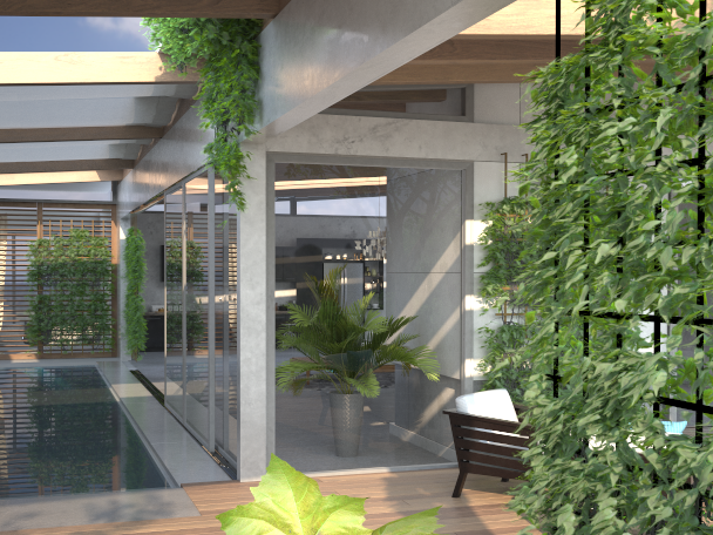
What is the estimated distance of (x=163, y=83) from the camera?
9.60 metres

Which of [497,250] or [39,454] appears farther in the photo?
[39,454]

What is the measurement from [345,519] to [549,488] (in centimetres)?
266

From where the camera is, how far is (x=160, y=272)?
910 inches

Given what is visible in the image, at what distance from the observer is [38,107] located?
11.7 m

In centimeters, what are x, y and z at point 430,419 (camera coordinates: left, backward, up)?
(-64, -889, -131)

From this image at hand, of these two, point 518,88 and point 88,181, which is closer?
point 518,88

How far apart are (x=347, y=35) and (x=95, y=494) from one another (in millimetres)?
4320

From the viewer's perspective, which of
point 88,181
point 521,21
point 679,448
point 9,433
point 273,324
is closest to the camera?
point 679,448

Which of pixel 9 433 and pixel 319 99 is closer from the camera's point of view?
pixel 319 99

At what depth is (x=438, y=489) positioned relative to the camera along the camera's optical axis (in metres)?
7.99

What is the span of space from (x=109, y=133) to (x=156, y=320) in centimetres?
964

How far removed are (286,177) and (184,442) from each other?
133 inches

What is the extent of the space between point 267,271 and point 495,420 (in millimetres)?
2252

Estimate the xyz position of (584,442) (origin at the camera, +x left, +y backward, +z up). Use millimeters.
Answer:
(-719, -3227, -553)

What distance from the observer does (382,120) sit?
28.6 ft

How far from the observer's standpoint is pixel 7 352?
74.4 feet

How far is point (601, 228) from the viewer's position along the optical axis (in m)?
2.96

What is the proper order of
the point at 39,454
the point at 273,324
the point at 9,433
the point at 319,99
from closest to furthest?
the point at 319,99 < the point at 273,324 < the point at 39,454 < the point at 9,433

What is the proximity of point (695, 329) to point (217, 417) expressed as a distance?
769cm

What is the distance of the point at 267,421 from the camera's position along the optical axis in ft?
27.7

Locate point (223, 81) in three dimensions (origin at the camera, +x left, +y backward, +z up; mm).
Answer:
(988, -7888, 1386)

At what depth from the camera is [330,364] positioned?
28.3ft
